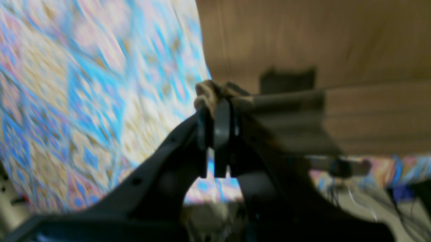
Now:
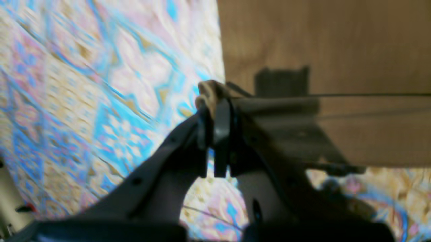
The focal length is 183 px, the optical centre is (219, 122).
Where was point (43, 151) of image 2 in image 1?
[28, 133]
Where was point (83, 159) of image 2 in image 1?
[62, 134]
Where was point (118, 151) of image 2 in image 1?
[95, 118]
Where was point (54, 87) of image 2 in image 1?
[28, 60]
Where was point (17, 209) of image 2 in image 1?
[12, 202]
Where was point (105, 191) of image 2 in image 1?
[89, 166]
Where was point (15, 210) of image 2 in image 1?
[10, 203]
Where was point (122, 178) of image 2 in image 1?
[102, 148]
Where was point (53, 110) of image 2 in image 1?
[30, 85]
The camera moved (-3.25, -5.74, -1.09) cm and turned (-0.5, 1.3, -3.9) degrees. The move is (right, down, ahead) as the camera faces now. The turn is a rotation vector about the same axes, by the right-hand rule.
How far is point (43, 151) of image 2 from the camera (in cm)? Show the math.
Match in image 1: (28, 133)
Lens distortion: small
Corrected for the turn = (28, 133) rotated by (0.5, -1.3, 3.9) degrees = (19, 118)
Disparity in y = 118 − 151 = -33 px
Pixels from centre = 118 − 122 = -4 px
Depth = (focal length × move down − pixels from centre × move ahead) ÷ disparity = (183 × (-5.74) − (-4) × (-1.09)) ÷ (-33) = (-1050.42 − 4.36) ÷ (-33) = -1054.78 ÷ (-33) = 32.0 cm
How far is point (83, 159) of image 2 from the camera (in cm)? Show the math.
Match in image 1: (62, 134)
Lens distortion: small
Corrected for the turn = (62, 134) rotated by (0.5, -1.3, 3.9) degrees = (54, 122)
Disparity in y = 122 − 159 = -37 px
Pixels from centre = 122 − 122 = 0 px
Depth = (focal length × move down − pixels from centre × move ahead) ÷ disparity = (183 × (-5.74) − 0 × (-1.09)) ÷ (-37) = (-1050.42 − 0) ÷ (-37) = -1050.42 ÷ (-37) = 28.4 cm
